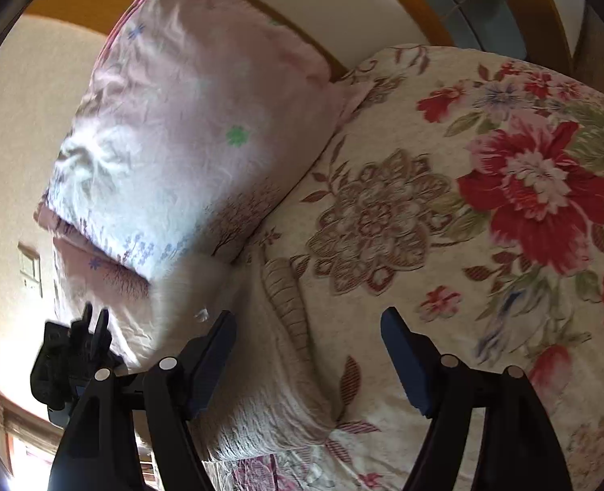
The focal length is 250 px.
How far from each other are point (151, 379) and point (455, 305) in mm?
157

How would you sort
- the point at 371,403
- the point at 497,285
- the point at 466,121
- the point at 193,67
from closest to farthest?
the point at 497,285 → the point at 371,403 → the point at 466,121 → the point at 193,67

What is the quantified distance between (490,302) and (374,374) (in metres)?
0.090

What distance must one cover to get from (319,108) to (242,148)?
0.115 metres

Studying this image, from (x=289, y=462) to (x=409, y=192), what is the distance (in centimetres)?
25.9

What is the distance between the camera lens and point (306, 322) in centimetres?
21.9

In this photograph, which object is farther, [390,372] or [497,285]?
[390,372]

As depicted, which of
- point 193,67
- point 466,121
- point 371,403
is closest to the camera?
point 371,403

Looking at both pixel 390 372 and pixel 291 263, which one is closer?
pixel 390 372

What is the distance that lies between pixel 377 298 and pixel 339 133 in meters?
0.231

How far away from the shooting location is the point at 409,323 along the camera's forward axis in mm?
146

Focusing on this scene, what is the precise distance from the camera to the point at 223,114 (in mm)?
231

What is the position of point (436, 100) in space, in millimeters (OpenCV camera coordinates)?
(138, -152, 198)

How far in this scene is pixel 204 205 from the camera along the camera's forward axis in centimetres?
28.9

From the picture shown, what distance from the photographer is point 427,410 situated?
58mm

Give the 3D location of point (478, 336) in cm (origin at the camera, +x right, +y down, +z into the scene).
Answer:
(9.9, 5.1, 10.7)

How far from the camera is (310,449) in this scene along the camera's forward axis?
151 millimetres

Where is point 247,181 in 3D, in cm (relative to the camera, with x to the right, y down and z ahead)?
(-6.6, -7.7, 29.0)

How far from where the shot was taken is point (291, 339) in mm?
202

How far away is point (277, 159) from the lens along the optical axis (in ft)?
0.944

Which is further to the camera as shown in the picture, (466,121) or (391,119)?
(391,119)

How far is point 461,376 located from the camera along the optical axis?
0.059 metres

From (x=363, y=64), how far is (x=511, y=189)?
0.322 metres
